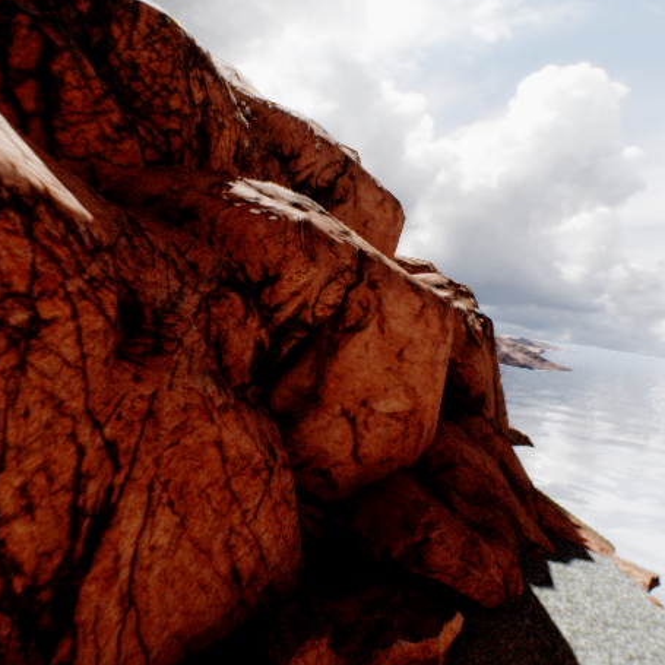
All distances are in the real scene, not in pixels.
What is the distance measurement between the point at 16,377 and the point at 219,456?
6376mm

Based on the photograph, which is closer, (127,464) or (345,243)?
(127,464)

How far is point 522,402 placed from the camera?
8013cm

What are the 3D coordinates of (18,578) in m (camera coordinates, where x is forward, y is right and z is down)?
(8.07, -5.38, 4.16)

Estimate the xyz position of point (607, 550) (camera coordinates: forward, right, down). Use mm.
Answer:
(29144, 16165, 12732)

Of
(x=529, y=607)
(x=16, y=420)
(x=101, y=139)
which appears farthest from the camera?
(x=529, y=607)

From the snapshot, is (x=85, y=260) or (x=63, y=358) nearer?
(x=63, y=358)

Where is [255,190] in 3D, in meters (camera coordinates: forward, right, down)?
(20.39, -3.48, -6.38)

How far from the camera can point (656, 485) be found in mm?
44278

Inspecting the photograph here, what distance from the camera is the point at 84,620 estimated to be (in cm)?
981

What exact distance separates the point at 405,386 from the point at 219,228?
37.3 ft

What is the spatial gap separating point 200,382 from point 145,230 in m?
4.57

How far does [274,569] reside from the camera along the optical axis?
1451 cm

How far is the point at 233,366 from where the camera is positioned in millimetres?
15346

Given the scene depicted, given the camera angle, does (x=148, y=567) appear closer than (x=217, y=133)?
Yes

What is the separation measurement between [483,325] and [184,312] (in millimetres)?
26303

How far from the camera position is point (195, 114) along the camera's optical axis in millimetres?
18166

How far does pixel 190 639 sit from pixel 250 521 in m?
3.06

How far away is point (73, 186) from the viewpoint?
10.0 m

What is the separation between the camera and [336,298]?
19.0m

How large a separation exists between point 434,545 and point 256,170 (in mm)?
20632

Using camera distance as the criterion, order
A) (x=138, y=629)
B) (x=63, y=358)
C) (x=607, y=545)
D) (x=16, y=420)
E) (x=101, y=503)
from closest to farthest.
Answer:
1. (x=16, y=420)
2. (x=63, y=358)
3. (x=101, y=503)
4. (x=138, y=629)
5. (x=607, y=545)

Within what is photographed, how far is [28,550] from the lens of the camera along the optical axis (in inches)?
324
